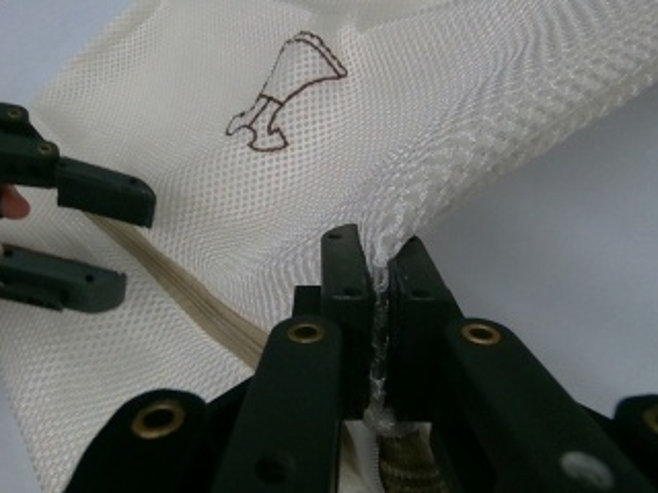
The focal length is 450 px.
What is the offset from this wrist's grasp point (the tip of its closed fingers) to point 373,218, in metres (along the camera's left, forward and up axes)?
(-0.003, 0.007, 0.014)

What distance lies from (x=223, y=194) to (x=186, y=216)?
22 mm

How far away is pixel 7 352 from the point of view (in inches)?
7.98

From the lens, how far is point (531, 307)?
0.607 feet

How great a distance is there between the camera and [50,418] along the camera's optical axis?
0.590 feet

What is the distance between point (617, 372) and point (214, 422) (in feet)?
0.540

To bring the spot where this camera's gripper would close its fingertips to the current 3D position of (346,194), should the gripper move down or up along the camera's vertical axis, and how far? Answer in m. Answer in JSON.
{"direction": "up", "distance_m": 0.032}

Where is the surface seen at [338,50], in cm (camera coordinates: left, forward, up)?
(-0.6, 26.0, 11.5)

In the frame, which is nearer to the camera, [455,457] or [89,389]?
[455,457]

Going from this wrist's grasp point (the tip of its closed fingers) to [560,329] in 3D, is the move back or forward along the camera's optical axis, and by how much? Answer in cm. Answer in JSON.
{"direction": "forward", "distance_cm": 6.6}

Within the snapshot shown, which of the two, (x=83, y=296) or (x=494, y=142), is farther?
(x=83, y=296)

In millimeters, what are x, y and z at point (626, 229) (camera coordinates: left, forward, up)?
(-129, 192, 8)

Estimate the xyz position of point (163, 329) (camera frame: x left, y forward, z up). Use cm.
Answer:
(7.6, 20.5, -3.8)

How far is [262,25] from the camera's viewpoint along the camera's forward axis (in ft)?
0.968

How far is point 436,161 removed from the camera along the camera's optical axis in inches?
4.61

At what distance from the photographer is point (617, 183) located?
0.203 m

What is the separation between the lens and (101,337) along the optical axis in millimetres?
202

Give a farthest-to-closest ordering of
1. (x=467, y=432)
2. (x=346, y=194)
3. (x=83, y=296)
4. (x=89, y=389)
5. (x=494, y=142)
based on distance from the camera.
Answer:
(x=346, y=194) → (x=89, y=389) → (x=83, y=296) → (x=494, y=142) → (x=467, y=432)

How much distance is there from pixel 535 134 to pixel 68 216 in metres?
0.250

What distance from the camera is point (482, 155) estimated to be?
0.374 feet

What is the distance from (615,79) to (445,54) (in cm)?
10.4

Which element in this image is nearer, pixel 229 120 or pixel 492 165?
pixel 492 165

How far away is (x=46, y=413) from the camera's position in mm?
181

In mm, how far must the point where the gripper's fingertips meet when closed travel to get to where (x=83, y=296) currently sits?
92

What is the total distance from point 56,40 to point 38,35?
0.026 metres

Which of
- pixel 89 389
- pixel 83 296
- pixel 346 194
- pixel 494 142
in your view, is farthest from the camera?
pixel 346 194

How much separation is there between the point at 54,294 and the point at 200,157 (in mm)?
132
